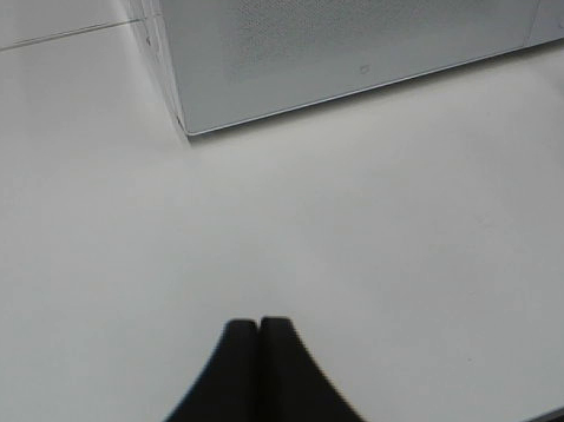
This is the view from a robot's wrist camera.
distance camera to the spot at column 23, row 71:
64.3 cm
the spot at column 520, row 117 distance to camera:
54.2 cm
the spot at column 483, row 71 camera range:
59.3 cm
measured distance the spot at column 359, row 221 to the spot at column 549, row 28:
30.1 cm
